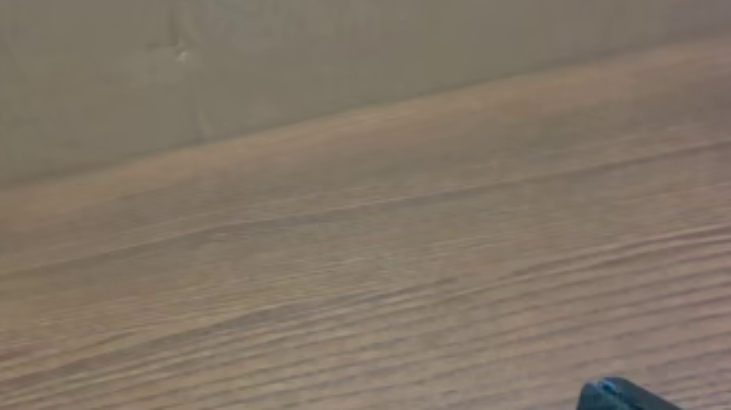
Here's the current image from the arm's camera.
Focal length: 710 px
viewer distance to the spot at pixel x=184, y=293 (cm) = 44.0
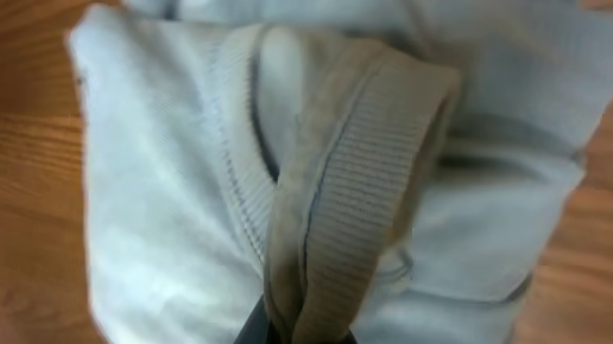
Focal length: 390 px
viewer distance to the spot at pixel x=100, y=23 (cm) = 18.7
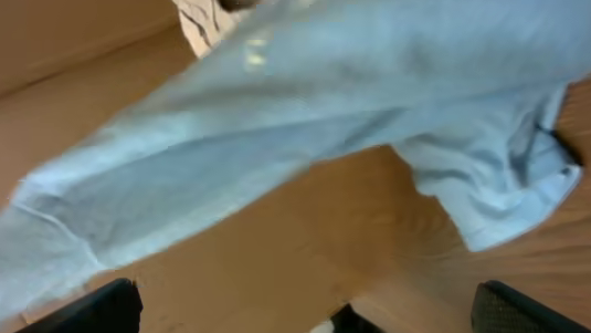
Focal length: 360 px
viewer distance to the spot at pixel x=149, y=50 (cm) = 87.2
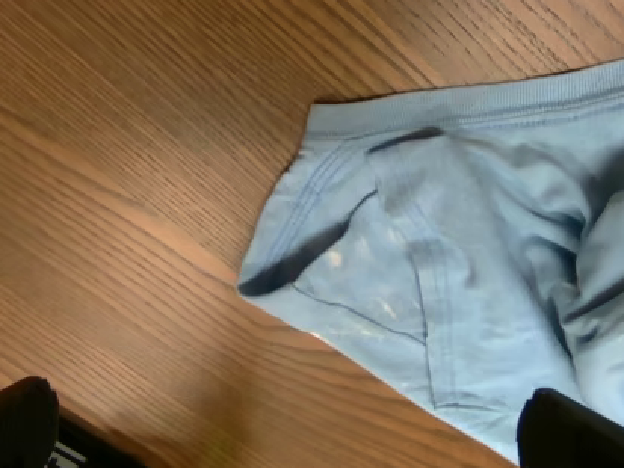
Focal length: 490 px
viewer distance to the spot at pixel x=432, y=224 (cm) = 26.7
